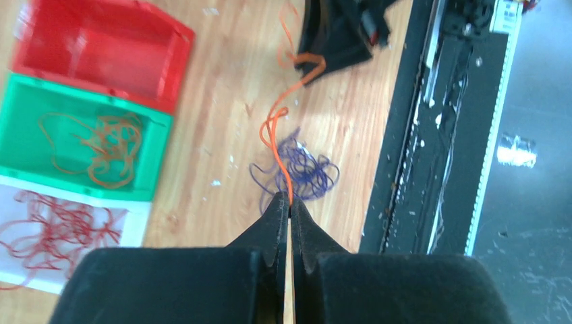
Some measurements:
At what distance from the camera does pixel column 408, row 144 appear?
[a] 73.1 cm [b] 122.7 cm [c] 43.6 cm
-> c
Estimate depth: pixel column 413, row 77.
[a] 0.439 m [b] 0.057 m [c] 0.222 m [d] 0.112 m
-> a
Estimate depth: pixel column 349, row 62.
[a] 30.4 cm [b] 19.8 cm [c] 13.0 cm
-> a
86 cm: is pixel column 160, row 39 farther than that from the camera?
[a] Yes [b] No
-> b
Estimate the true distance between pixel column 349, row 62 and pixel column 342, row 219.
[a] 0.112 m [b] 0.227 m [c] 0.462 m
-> b
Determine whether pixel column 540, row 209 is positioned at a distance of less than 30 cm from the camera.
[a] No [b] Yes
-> a
